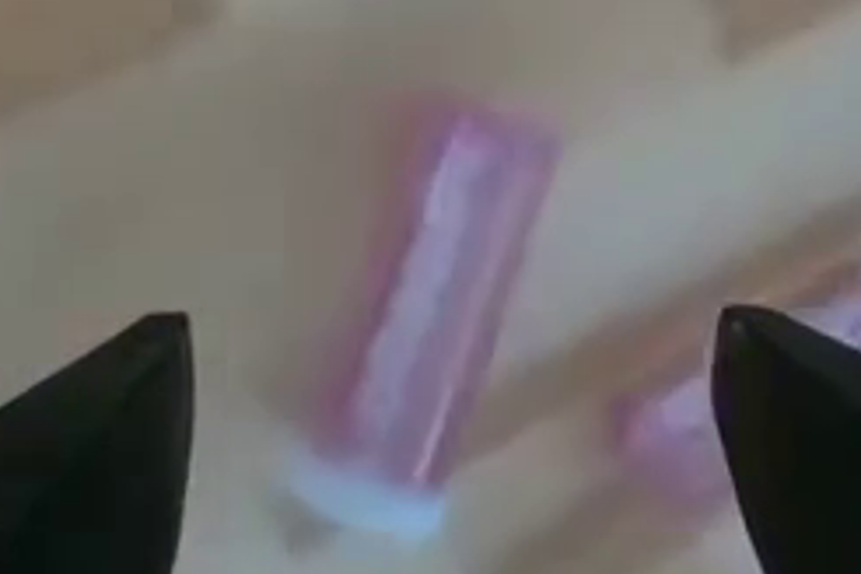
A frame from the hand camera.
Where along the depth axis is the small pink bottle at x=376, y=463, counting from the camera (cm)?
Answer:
about 18.7 centimeters
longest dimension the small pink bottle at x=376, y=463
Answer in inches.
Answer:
about 2.8 inches
